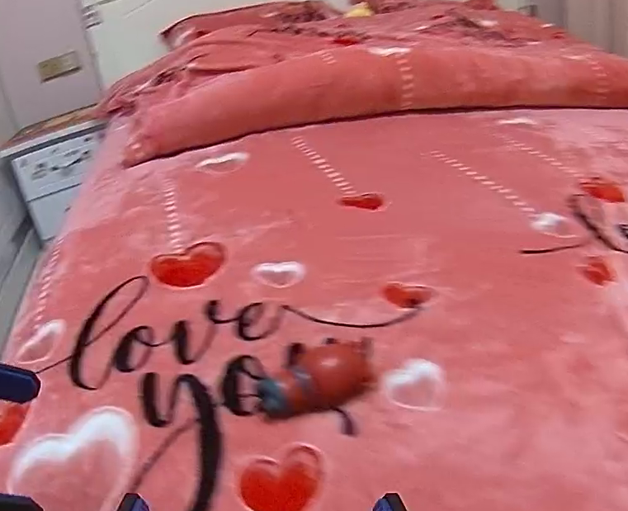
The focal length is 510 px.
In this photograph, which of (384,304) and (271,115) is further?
(271,115)

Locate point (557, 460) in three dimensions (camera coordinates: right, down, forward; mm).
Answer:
(161, 121, 283)

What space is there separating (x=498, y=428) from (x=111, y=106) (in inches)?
56.70

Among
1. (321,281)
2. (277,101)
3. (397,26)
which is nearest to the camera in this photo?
(321,281)

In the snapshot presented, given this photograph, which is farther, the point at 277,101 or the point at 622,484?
the point at 277,101

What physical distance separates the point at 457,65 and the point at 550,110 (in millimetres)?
259

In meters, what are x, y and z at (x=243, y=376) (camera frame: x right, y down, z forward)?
(-0.053, 0.091, 0.375)

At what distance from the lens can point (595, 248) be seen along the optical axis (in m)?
0.515

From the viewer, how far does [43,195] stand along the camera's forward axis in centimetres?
165.9

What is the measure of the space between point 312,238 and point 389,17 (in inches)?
53.34

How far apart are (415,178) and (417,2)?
151.2 cm

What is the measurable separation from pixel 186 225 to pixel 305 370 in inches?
13.17

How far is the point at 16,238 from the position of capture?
164.2 cm

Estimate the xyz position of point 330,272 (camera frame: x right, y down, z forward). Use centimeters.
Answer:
(1.6, 1.7, 49.4)

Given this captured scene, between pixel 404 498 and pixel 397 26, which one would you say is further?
pixel 397 26

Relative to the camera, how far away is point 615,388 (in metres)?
0.333

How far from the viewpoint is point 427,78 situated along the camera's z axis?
95.7 centimetres

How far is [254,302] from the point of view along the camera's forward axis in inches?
17.98

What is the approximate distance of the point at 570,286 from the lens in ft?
1.482

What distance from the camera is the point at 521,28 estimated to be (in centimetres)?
152.0

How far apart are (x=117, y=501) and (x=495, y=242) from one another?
44.1 cm

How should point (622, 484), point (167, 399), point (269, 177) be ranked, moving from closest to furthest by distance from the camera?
point (622, 484) → point (167, 399) → point (269, 177)

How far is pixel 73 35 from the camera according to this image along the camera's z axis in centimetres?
173.8
